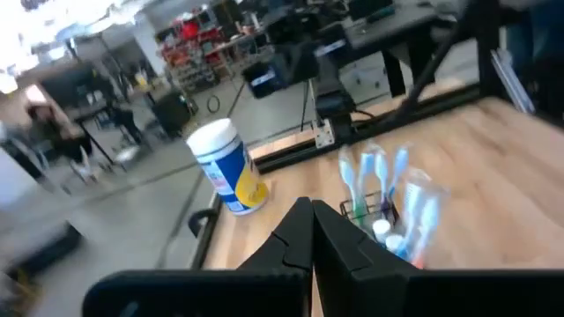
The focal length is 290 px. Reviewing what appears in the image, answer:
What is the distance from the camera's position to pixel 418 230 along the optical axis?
0.986 feet

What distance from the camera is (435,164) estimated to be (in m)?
0.62

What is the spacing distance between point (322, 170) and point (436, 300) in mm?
736

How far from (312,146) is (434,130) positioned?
33.7 cm

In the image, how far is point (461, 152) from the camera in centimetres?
62.6

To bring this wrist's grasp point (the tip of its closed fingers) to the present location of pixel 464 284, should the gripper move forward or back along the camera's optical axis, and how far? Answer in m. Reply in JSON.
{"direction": "back", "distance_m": 0.074}

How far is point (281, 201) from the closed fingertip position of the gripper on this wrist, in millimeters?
617

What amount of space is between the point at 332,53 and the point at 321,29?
42mm

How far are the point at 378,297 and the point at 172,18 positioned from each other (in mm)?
5561

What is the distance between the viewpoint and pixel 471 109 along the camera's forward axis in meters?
0.75

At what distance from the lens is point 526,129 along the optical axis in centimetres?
61.1

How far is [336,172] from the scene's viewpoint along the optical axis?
74.1cm

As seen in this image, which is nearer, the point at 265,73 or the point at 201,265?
the point at 265,73

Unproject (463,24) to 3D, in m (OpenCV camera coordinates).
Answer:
(0.430, -0.332, 0.680)

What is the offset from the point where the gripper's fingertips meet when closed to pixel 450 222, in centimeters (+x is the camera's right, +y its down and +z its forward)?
(27.5, 8.4, 37.7)

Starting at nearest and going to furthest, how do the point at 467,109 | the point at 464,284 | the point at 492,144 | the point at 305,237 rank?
1. the point at 464,284
2. the point at 305,237
3. the point at 492,144
4. the point at 467,109

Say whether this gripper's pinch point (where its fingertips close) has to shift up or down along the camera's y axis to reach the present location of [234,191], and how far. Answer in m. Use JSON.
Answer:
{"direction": "down", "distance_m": 0.051}

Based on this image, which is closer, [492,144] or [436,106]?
[492,144]

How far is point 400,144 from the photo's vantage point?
0.74m

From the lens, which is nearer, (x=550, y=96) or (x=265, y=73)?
(x=265, y=73)

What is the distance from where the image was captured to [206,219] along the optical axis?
748 millimetres

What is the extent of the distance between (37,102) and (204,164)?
4306 millimetres

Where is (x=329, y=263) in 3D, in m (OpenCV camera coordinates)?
(0.012, 0.028, 0.077)

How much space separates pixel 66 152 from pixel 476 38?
187.75 inches

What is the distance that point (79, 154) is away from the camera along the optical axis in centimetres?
402.9

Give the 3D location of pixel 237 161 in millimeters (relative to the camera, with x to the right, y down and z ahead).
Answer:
(-106, -1, 651)

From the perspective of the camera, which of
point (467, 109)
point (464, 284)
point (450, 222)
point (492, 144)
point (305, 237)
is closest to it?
point (464, 284)
